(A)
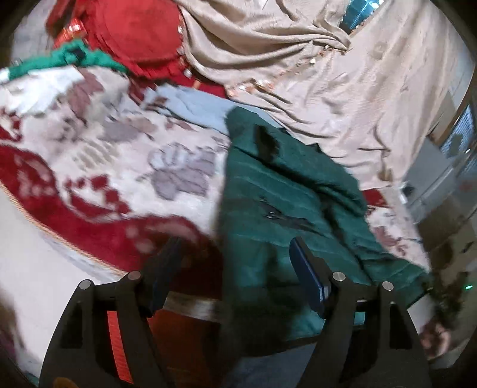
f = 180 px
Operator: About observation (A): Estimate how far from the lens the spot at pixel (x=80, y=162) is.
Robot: The spot at pixel (x=80, y=162) sits about 212 mm away.
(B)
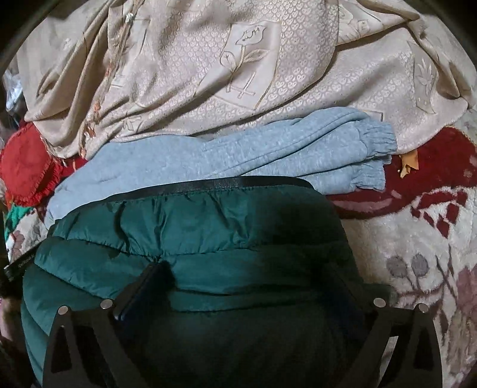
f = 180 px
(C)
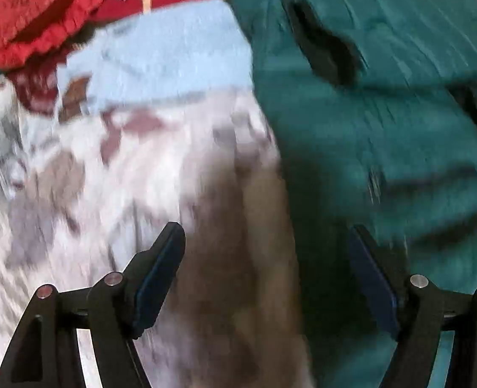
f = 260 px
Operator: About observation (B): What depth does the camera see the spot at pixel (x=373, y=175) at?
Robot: About 172 mm from the camera.
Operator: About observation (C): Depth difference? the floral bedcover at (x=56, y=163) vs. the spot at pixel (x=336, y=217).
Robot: 78 mm more distance.
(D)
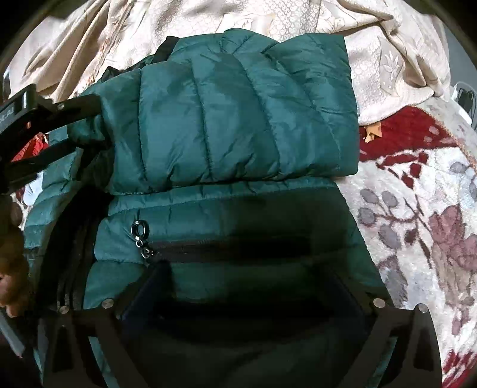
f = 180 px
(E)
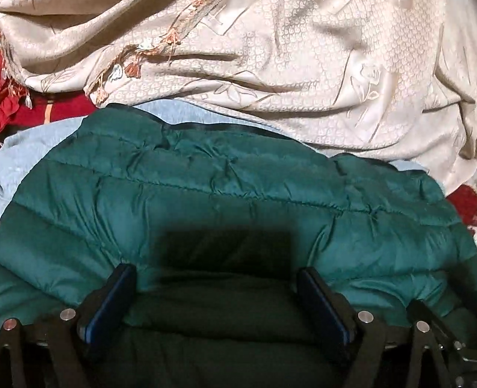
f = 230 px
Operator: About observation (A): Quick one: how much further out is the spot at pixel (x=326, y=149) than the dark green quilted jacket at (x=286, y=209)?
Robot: Just about 378 mm.
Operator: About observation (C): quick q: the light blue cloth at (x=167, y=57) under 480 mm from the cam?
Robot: yep
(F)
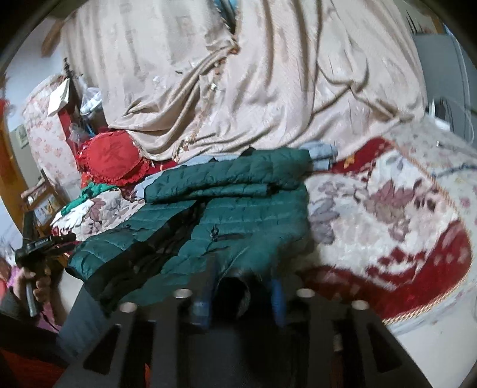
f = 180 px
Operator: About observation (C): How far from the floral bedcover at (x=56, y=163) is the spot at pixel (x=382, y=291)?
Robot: They're about 281 mm apart.
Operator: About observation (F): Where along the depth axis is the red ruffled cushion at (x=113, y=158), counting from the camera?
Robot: Somewhere near 741 mm.
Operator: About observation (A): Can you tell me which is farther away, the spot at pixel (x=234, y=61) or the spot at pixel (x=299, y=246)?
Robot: The spot at pixel (x=234, y=61) sits farther back.
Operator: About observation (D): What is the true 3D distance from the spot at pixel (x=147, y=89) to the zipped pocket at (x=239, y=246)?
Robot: roughly 142 mm
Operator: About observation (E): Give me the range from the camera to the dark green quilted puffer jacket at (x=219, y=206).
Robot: 115 mm, roughly.
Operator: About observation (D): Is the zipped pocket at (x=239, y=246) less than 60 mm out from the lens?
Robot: nope
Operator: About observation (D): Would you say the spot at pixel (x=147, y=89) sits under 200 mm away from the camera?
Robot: yep
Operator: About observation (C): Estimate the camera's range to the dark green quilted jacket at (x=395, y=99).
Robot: Depth: 189 mm.
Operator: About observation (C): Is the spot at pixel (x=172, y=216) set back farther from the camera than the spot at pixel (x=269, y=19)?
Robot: nope
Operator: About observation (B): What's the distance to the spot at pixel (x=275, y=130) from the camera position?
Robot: Maybe 223 mm.
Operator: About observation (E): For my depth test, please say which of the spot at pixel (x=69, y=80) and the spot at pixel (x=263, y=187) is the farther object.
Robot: The spot at pixel (x=69, y=80) is more distant.
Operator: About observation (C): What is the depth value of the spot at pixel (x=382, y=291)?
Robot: It's 71 mm away.
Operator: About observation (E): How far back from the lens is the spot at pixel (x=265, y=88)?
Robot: 313 mm.
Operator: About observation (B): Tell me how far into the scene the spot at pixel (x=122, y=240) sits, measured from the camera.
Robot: Maybe 119 mm.
